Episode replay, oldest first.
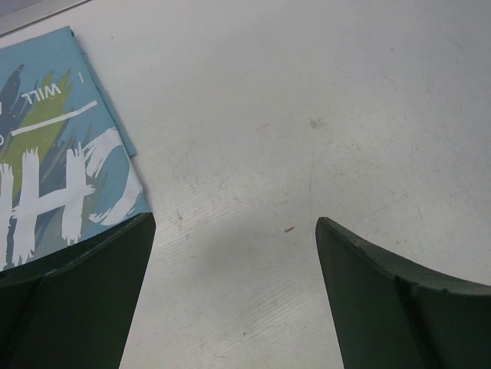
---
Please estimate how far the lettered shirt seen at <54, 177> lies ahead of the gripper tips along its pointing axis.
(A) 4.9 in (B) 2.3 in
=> (A)
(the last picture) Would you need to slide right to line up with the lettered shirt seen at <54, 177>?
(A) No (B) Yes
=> (A)
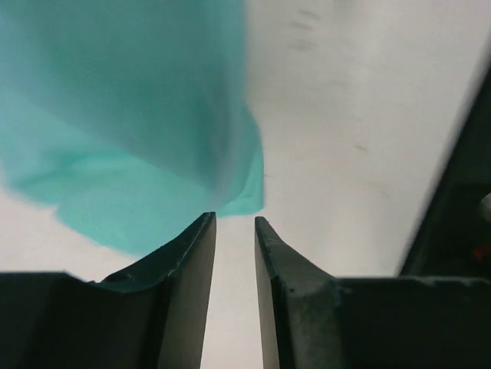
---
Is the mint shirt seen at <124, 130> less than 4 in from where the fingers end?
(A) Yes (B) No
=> (B)
